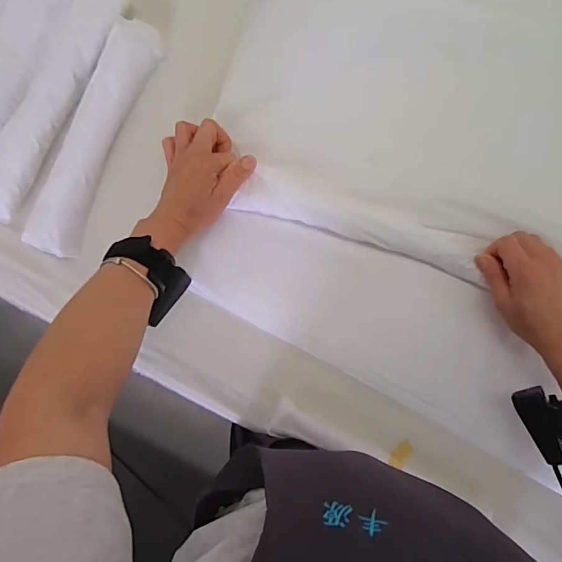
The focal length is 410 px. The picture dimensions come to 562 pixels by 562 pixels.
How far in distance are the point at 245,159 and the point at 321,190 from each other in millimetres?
86

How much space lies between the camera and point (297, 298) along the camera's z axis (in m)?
0.47

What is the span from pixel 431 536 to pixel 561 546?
0.32 m

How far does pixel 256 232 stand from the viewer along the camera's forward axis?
0.46m

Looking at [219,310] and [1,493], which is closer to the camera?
[1,493]

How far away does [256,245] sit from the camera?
1.516 feet

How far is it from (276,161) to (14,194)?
1.006 feet

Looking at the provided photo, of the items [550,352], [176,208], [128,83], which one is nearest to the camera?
[550,352]

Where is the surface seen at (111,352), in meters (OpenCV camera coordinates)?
(-0.136, 0.059, 0.347)

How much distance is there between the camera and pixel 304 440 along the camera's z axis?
447mm

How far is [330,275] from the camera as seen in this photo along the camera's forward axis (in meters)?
0.47

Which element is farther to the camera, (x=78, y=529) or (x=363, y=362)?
(x=363, y=362)

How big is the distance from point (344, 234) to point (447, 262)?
11.4 cm

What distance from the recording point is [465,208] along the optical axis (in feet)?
1.36

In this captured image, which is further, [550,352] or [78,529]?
[550,352]

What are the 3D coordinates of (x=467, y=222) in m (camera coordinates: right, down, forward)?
(0.197, -0.061, 0.411)

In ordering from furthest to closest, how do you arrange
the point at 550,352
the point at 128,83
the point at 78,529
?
the point at 128,83
the point at 550,352
the point at 78,529

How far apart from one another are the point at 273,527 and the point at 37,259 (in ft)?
1.49

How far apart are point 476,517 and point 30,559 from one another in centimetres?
26.9

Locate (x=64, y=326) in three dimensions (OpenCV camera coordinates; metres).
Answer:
(-0.169, 0.036, 0.342)

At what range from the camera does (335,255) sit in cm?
46.2

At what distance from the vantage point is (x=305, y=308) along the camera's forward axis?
46.9 cm

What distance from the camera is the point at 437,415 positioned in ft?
1.47
